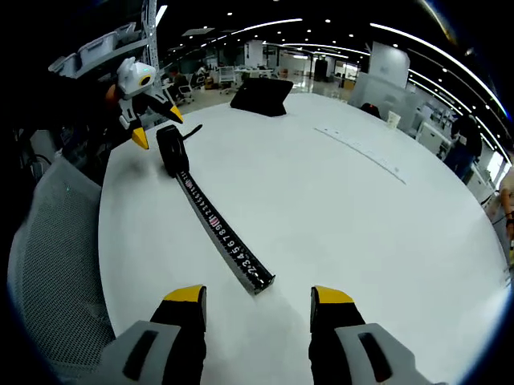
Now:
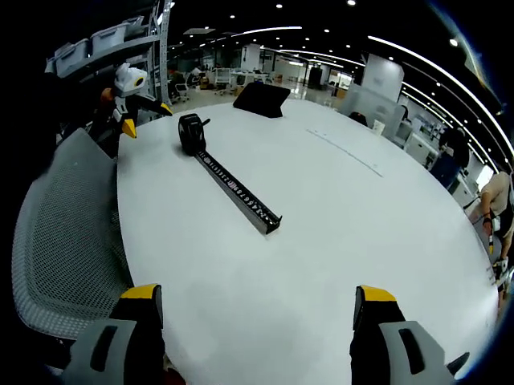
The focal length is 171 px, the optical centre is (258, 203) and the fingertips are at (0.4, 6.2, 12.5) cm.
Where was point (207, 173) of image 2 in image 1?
[187, 201]
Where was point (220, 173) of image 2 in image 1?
[201, 202]
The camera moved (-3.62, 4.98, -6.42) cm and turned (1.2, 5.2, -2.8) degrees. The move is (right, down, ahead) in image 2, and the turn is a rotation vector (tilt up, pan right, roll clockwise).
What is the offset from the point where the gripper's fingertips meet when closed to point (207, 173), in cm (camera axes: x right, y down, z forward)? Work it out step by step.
In image 1: (187, 201)
Lens distortion: small
Corrected for the turn = (187, 201) rotated by (-1.2, -5.2, 2.8) degrees = (168, 201)
Disparity in x = 168 - 207 = -39 px
Pixels from centre = 168 - 258 = -90 px
Depth = (focal length × move right - pixels from centre × move ahead) / disparity = (171 × (-3.62) - (-90) × (-6.42)) / (-39) = (-619.02 - 577.8) / (-39) = -1196.82 / (-39) = 30.7 cm
Right of the camera ≈ -9.5 cm
Down from the camera ≈ -5.7 cm
Offset = (right, down, depth) - fingertips = (-9.5, -5.7, 30.7) - (0.4, 6.2, 12.5) = (-9.9, -11.9, 18.2) cm
Between the fingers? no
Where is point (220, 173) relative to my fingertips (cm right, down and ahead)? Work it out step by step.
In image 1: (201, 202)
Lens distortion: small
Corrected for the turn = (201, 202) rotated by (-1.2, -5.2, 2.8) degrees = (183, 202)
Disparity in x = 183 - 220 = -37 px
Pixels from centre = 183 - 258 = -75 px
Depth = (focal length × move right - pixels from centre × move ahead) / disparity = (171 × (-3.62) - (-75) × (-6.42)) / (-37) = (-619.02 - 481.5) / (-37) = -1100.52 / (-37) = 29.7 cm
Right of the camera ≈ -6.8 cm
Down from the camera ≈ -5.4 cm
Offset = (right, down, depth) - fingertips = (-6.8, -5.4, 29.7) - (0.4, 6.2, 12.5) = (-7.2, -11.6, 17.2) cm
Between the fingers? no
